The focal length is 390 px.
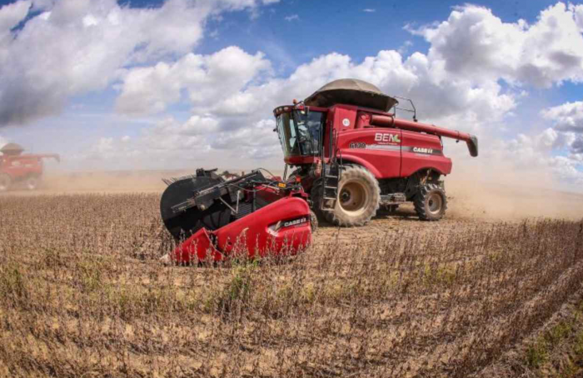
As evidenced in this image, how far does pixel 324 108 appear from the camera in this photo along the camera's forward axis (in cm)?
850

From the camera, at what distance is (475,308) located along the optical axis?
12.0 ft

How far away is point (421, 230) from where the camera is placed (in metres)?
8.24

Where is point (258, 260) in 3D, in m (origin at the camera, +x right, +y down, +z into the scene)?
(-0.40, 0.86, 4.68)

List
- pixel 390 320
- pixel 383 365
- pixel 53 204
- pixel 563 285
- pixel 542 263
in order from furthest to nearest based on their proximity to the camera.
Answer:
pixel 53 204, pixel 542 263, pixel 563 285, pixel 390 320, pixel 383 365

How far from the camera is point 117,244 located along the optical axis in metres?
6.04

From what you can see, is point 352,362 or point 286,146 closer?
point 352,362

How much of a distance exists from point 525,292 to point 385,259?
1651mm

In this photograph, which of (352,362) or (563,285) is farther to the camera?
(563,285)

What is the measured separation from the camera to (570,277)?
4504 mm

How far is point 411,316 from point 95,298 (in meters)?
2.91

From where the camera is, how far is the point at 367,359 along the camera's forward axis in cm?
273

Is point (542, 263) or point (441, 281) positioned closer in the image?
point (441, 281)

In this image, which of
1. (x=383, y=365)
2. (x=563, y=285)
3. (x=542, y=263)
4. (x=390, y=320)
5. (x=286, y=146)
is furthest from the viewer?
(x=286, y=146)

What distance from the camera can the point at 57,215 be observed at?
1055 centimetres

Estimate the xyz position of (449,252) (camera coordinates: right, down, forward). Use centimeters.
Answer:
(241, 97, 596)

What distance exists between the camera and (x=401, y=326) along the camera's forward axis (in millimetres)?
3254

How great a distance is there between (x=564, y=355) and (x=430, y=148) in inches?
301

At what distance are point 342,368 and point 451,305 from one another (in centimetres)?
146

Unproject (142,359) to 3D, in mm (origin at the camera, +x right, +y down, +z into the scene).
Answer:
(-1016, 1165, 2664)

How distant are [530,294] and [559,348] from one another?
1228mm

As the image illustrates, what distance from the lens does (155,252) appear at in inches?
202

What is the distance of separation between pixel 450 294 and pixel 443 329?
77cm
